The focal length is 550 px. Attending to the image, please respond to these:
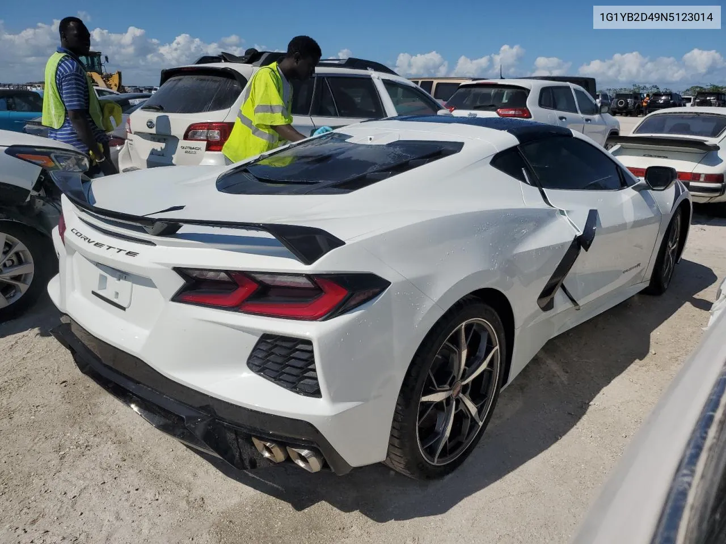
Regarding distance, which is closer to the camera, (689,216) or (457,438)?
(457,438)

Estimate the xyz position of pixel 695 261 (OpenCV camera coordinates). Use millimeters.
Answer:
(3335, -105, 5543)

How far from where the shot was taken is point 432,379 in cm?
218

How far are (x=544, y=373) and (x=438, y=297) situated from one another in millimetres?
1596

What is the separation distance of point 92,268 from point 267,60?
369cm

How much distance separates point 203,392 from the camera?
1.84m

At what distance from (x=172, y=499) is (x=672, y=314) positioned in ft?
12.2

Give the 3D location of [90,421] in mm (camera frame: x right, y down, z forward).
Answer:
(-1335, 732, 2709)

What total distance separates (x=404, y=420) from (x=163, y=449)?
3.99ft

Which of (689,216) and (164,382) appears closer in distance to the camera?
(164,382)

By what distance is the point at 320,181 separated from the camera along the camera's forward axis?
2.53 m

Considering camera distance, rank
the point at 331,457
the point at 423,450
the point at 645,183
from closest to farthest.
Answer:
the point at 331,457 < the point at 423,450 < the point at 645,183

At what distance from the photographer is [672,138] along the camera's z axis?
654cm

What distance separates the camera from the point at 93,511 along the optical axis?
2156 millimetres

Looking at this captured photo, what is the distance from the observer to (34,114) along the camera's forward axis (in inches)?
377

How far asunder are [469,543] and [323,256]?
48.0 inches

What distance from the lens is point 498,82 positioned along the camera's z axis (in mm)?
9344

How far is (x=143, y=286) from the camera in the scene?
6.38ft

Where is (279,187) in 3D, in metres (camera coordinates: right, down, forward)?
(-0.38, -0.38, 2.53)

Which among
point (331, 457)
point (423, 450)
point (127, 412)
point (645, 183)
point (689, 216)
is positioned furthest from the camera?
point (689, 216)

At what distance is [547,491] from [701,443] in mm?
1282

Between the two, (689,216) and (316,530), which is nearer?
(316,530)

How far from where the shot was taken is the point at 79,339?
2.30 meters
